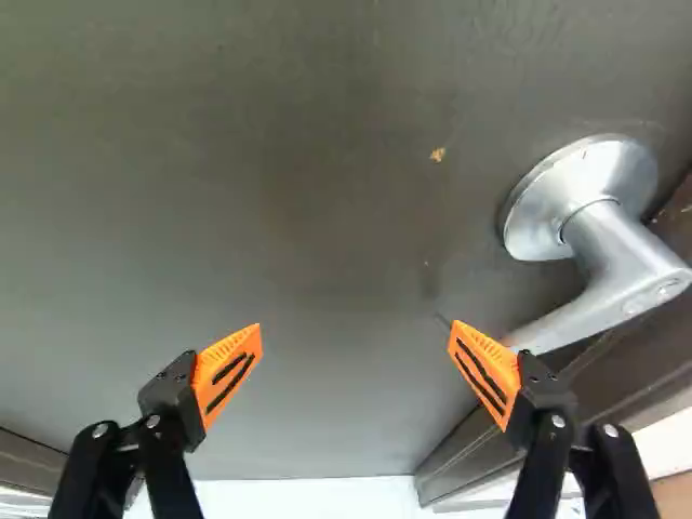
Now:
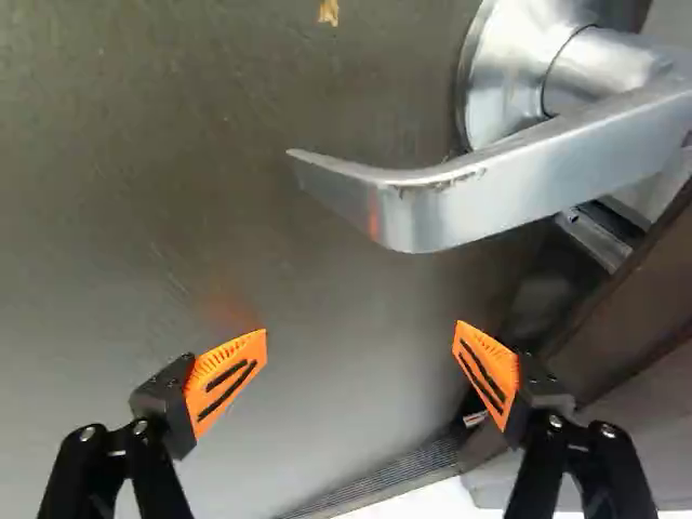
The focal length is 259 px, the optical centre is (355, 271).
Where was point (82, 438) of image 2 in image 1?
on the gripper
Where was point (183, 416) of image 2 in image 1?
on the gripper
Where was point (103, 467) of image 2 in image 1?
on the gripper
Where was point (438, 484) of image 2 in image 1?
[390, 478]
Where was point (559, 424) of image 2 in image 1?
on the gripper
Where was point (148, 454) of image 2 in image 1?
on the gripper
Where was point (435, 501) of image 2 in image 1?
[383, 491]
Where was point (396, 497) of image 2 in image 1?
[349, 478]
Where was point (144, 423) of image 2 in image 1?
on the gripper
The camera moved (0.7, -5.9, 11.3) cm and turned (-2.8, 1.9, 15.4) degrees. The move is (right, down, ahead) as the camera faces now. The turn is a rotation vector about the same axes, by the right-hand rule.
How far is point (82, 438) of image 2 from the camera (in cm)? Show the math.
Match in image 1: it moves with the camera, so can't triangulate
Depth ≈ 9.3 cm
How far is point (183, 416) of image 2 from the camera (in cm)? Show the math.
Match in image 1: it moves with the camera, so can't triangulate
Depth ≈ 10.9 cm
